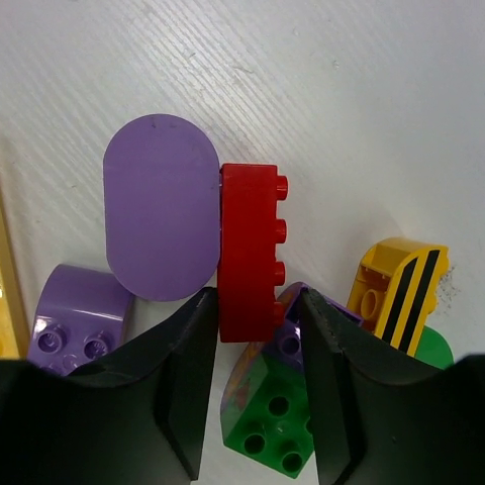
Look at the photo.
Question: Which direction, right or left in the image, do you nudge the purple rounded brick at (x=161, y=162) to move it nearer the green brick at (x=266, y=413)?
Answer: right

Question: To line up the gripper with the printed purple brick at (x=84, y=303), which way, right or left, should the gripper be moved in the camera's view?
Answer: left

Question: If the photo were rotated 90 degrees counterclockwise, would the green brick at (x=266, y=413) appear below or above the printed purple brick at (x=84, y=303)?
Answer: above

